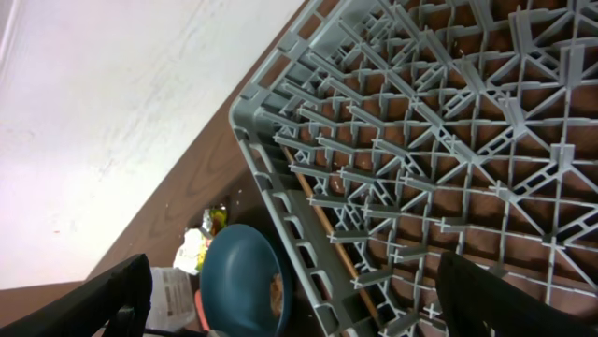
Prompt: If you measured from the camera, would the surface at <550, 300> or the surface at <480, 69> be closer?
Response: the surface at <550, 300>

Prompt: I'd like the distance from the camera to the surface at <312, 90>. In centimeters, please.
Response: It's roughly 48.7 cm from the lens.

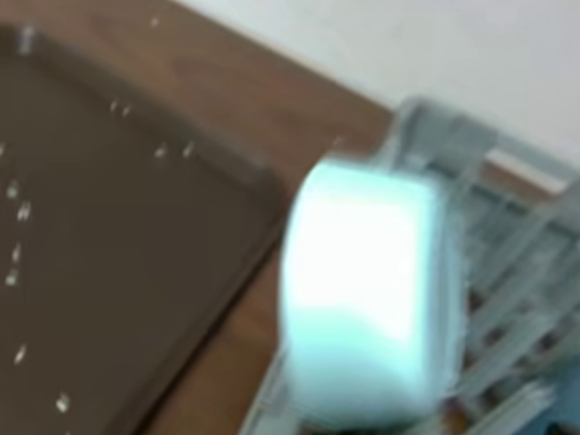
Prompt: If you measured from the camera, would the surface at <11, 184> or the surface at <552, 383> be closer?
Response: the surface at <552, 383>

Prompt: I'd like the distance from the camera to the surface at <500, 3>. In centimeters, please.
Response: It's roughly 58.5 cm from the lens.

